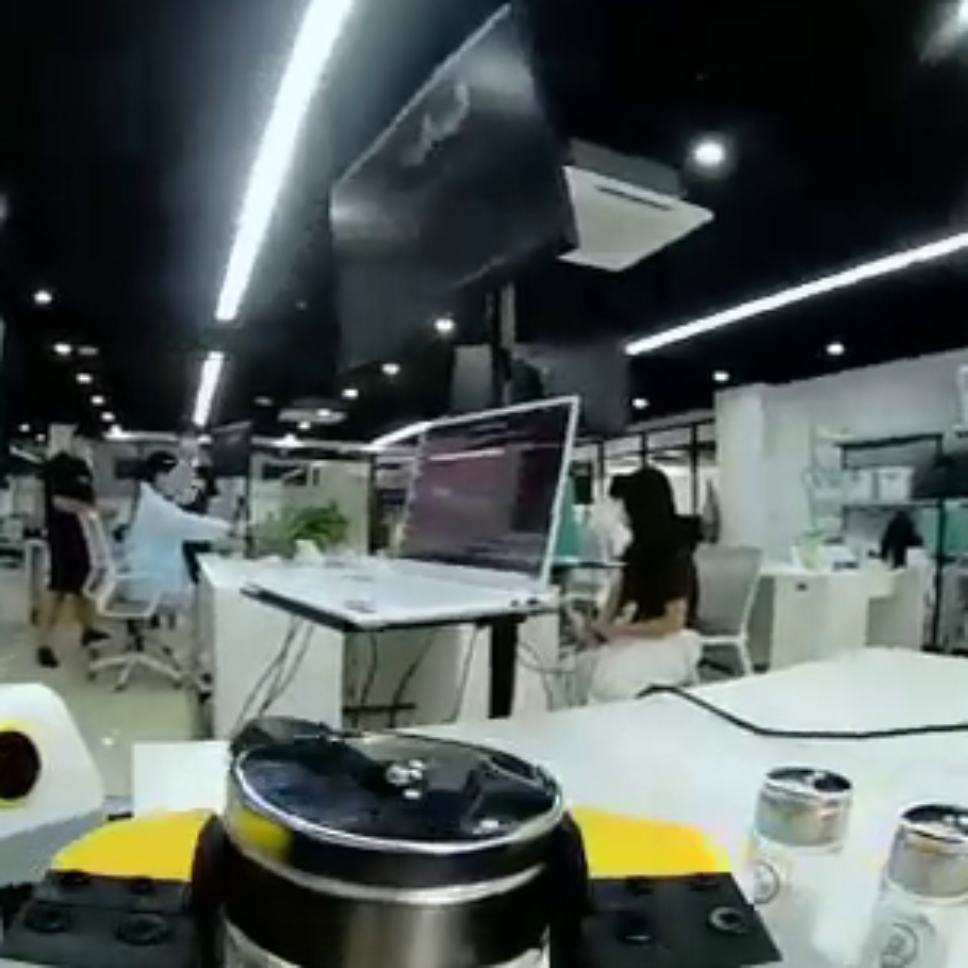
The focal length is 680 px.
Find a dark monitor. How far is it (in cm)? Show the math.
Pixel: (493, 468)
Edge pixels: (469, 564), (499, 410)
Size in pixels = √((499 − 469)² + (564 − 410)²) = 157 px
Real size ≈ 21.3 cm
Depth = focal length × real size ÷ size in pixels = 680 × 21.3 ÷ 157 = 92.3 cm
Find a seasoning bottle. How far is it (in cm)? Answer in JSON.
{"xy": [803, 803], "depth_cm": 22.0}
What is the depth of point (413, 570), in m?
0.987
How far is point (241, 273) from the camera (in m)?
4.052
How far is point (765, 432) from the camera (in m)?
5.279
